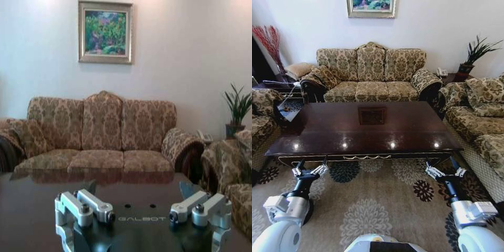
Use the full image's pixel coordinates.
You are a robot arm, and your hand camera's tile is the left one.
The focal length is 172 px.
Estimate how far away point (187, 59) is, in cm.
264.8
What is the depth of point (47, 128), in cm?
230.4
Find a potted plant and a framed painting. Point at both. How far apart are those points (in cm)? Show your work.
Potted plant: pixel (239, 107), depth ≈ 248.1 cm
Framed painting: pixel (105, 32), depth ≈ 256.8 cm
Difference in the image plane ≈ 213.9 cm
Depth difference = 256.8 - 248.1 = 8.7 cm
Distance = √(difference in the image plane² + depth difference²) = √(213.9² + 8.7²) = 214.1 cm
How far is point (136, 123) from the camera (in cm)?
234.1
